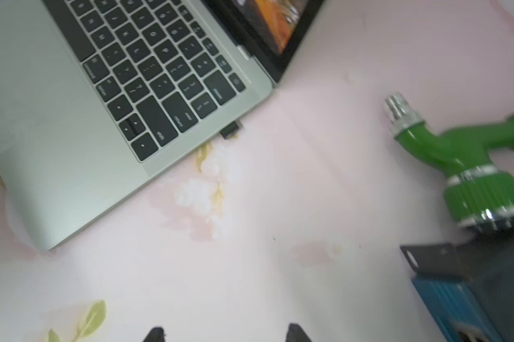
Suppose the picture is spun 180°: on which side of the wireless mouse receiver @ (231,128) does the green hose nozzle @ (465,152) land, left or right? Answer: Left.
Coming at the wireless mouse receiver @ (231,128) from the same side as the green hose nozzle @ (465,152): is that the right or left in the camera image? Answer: Right.
